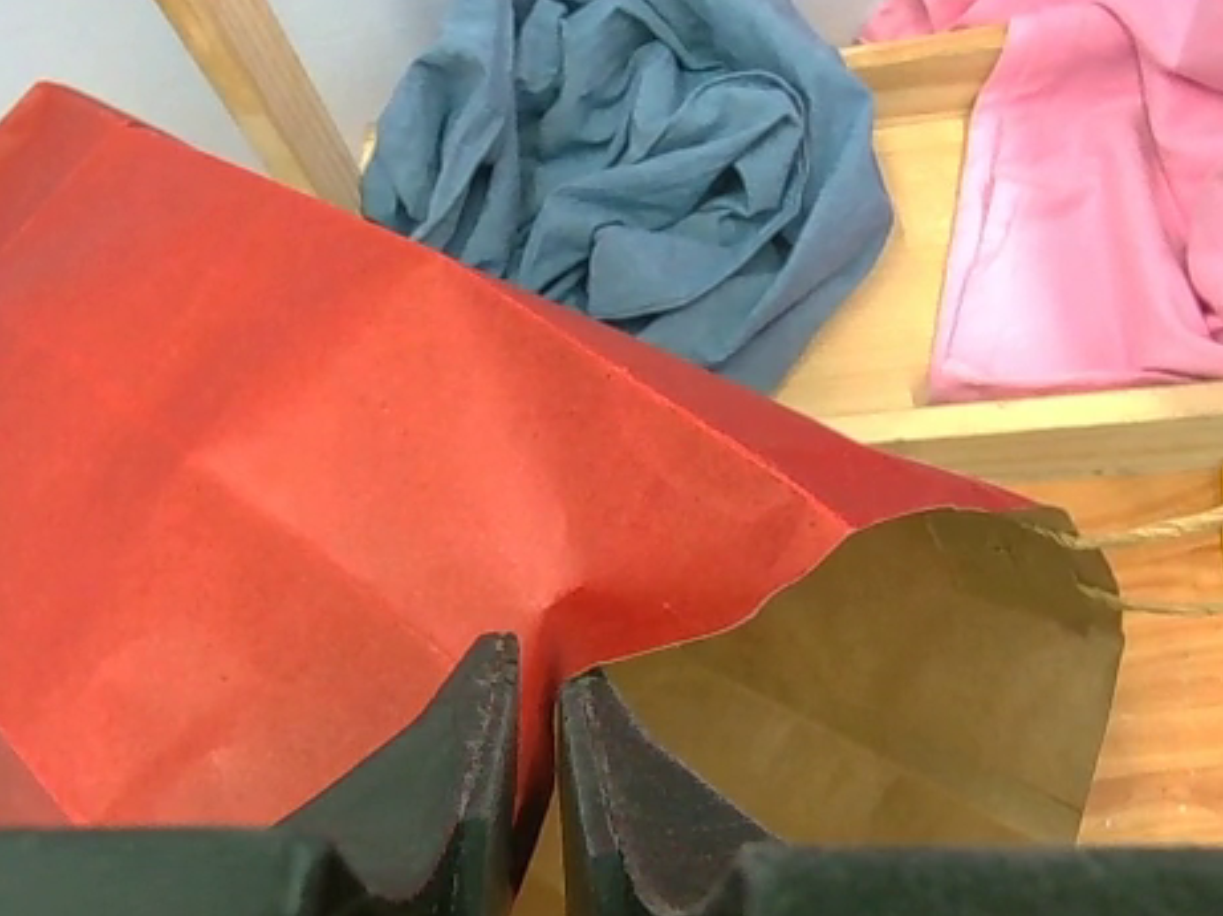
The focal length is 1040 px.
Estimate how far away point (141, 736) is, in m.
0.172
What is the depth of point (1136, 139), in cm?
51.3
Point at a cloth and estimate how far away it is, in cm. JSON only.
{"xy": [643, 150], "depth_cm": 48.8}
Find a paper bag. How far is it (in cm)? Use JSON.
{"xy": [194, 460], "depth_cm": 19.7}
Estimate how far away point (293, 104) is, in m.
0.433
